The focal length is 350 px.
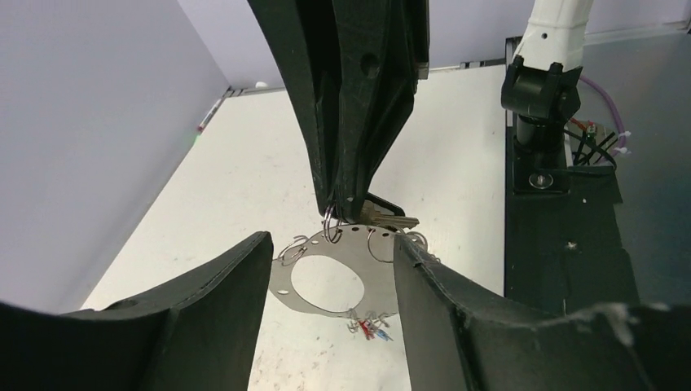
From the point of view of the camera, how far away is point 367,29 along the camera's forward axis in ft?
0.440

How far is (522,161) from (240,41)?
74.6cm

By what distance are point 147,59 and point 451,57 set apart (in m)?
0.687

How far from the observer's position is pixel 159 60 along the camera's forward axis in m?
0.821

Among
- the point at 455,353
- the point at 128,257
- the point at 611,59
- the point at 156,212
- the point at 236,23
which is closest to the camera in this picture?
the point at 455,353

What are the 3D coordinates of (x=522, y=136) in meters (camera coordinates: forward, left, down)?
(0.519, -0.265, -0.094)

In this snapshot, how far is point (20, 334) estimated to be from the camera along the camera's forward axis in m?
0.039

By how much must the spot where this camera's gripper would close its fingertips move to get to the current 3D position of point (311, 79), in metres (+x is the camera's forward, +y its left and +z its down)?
(0.005, 0.009, -0.070)

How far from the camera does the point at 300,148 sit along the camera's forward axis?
0.730 metres

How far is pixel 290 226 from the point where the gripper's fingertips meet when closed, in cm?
46.5

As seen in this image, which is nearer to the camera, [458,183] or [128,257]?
[458,183]

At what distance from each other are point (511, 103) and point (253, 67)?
720 mm

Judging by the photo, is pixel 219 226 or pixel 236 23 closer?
pixel 219 226

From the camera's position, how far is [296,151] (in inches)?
28.68

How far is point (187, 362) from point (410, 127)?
63.8 cm

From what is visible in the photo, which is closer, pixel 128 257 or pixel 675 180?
pixel 675 180

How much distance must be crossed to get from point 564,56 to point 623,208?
0.681 feet

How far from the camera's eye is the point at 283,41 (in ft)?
0.484

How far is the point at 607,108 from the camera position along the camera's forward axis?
55.0 centimetres

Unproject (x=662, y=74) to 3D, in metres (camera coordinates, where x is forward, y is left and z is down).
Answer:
(0.558, -0.511, -0.200)

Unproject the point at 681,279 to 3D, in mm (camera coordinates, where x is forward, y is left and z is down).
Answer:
(377, -365, 86)

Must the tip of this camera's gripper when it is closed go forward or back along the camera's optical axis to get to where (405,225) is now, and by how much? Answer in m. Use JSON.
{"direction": "forward", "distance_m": 0.058}

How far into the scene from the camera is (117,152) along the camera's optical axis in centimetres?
74.1

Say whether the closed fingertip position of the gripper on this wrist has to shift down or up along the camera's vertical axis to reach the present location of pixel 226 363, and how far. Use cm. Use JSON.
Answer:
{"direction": "down", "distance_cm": 2.8}

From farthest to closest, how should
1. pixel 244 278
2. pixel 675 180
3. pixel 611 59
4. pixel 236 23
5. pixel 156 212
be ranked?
1. pixel 236 23
2. pixel 156 212
3. pixel 611 59
4. pixel 675 180
5. pixel 244 278

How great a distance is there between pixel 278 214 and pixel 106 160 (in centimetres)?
39.8

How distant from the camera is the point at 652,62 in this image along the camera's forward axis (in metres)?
0.579
